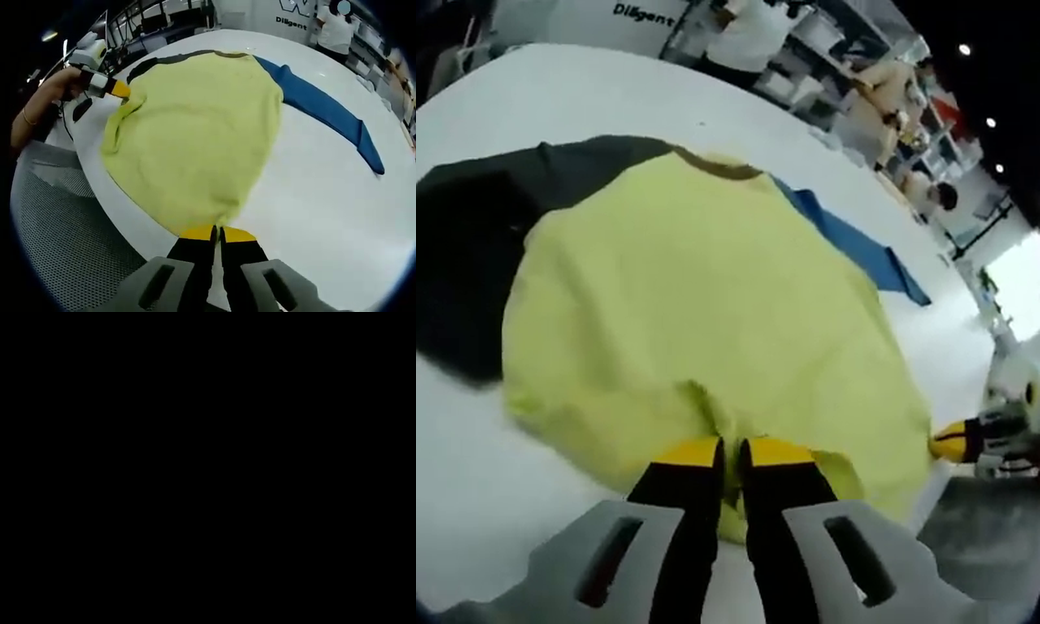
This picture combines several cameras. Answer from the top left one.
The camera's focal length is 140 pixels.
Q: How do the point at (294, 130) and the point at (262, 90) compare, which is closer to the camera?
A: The point at (294, 130).
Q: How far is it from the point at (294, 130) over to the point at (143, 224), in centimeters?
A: About 22.3 cm.
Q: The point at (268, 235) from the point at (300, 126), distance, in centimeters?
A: About 15.4 cm.
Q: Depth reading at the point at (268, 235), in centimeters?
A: About 11.1 cm.
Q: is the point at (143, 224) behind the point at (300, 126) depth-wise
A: No.
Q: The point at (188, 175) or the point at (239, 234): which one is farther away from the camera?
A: The point at (188, 175).
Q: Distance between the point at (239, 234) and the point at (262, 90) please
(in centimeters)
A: About 22.4 cm.
